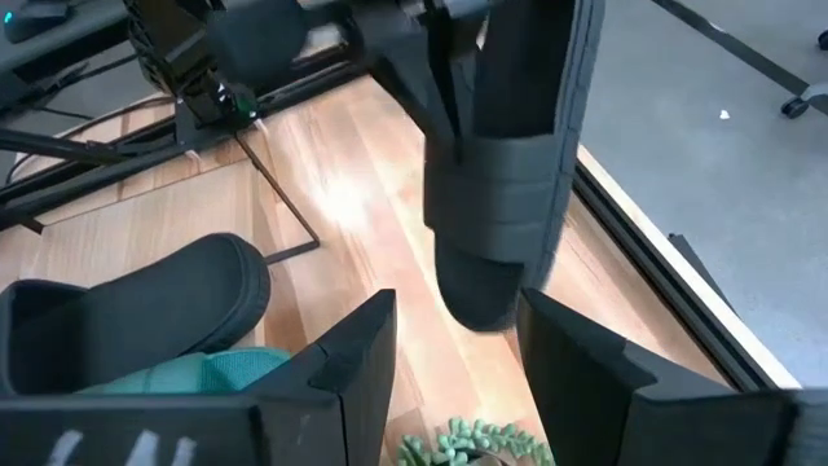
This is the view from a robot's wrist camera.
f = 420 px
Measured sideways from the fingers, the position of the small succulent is 0.035 m right.
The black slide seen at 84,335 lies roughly 0.279 m from the fingertips.
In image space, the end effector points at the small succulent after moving down.
